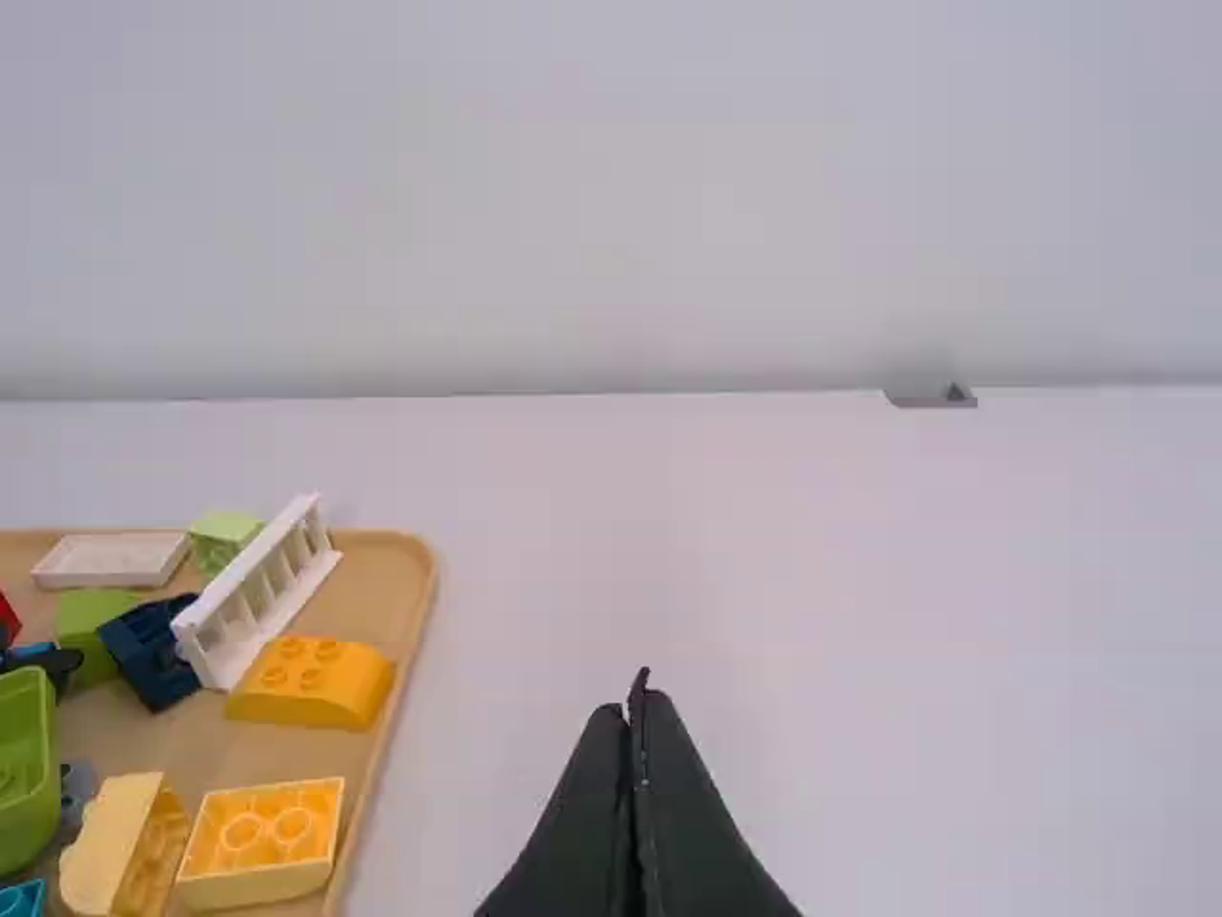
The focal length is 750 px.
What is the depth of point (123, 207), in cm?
50.8
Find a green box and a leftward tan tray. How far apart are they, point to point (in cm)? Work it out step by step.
Green box: at (27, 696), depth: about 27.2 cm
Leftward tan tray: at (375, 600), depth: about 37.4 cm
Offset across the image: about 9.6 cm
Depth offset = 37.4 - 27.2 = 10.2 cm
Total distance = sqrt(offset across the image^2 + depth offset^2) = sqrt(9.6^2 + 10.2^2) = 14.0 cm
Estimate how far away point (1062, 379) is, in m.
0.611
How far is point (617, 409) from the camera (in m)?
0.545
